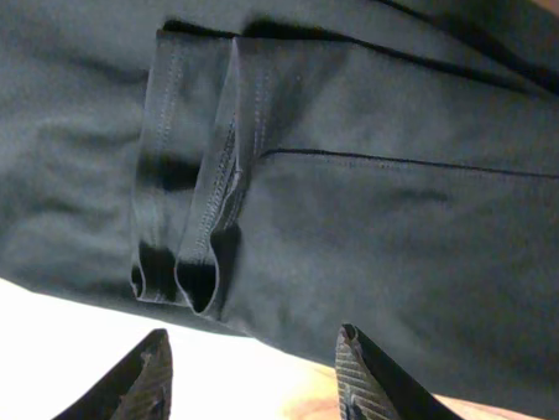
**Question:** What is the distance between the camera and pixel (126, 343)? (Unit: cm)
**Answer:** 25.7

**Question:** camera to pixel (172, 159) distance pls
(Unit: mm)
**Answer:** 188

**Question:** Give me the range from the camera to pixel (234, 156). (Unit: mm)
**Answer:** 180

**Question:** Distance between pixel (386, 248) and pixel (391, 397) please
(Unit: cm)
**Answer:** 14.3

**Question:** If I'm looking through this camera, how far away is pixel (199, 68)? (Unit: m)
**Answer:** 0.167

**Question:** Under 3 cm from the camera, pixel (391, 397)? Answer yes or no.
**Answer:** No

